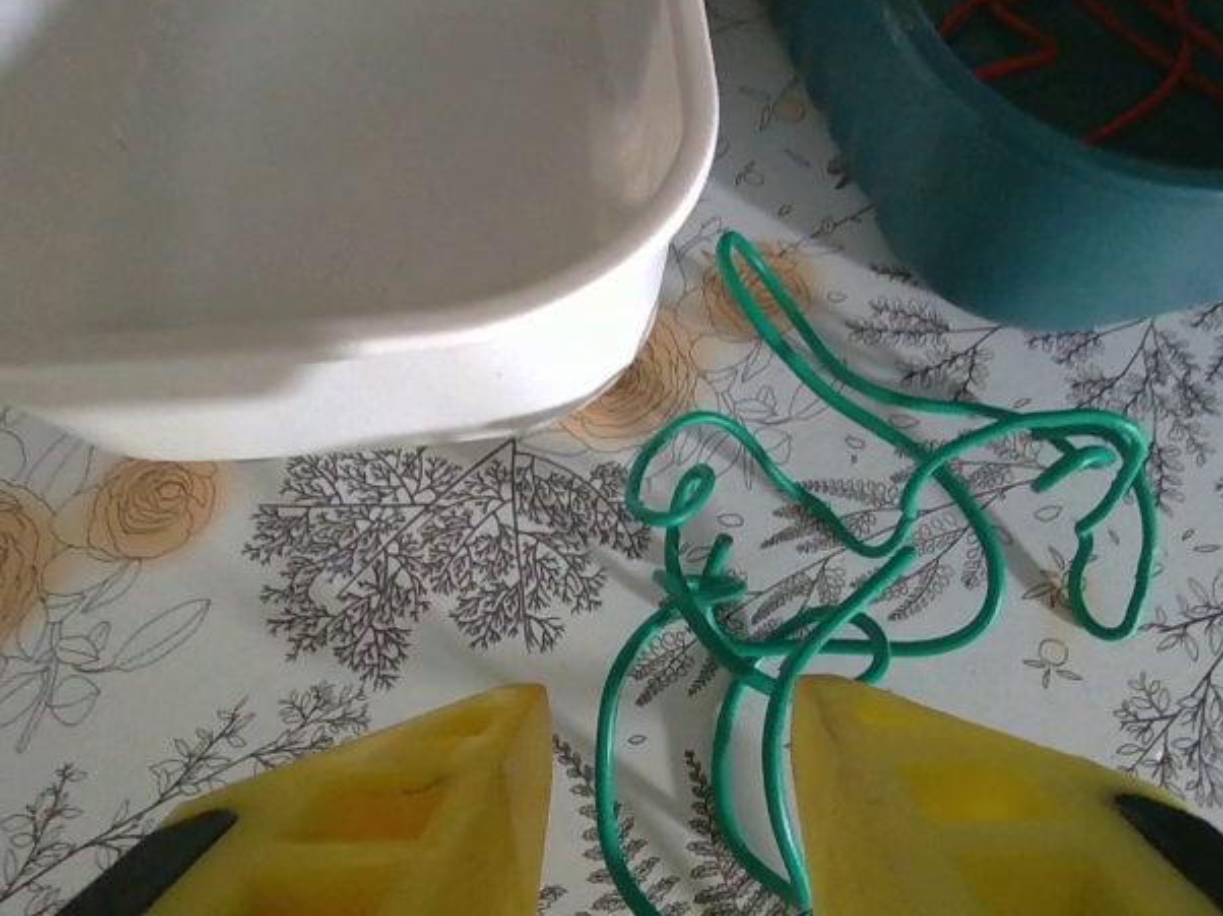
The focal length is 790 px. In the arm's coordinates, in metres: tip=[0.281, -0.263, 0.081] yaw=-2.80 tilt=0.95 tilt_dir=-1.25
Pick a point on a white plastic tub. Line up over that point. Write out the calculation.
White plastic tub: at (340, 193)
Going straight down, the gripper lands at: (659, 770)
Gap right in the picture ≈ -0.084 m
Gap up in the picture ≈ 0.140 m
Picture right, in the arm's axes = (cos(yaw), sin(yaw)) = (cos(-2.80), sin(-2.80)) = (-0.942, -0.335)
Picture up, in the arm's axes = (-sin(yaw), cos(yaw)) = (0.335, -0.942)
Move = gap right × picture right + gap up × picture up = -0.084 × (-0.942, -0.335) + 0.140 × (0.335, -0.942) = (0.126, -0.104) m
Target = tip + move = (0.281, -0.263) + (0.126, -0.104) = (0.407, -0.367) m
Length of the move = √(0.126² + (-0.104)²) = 0.163 m
Lined up to begin with (within 0.02 m)? 0.163 ≥ 0.02, so no
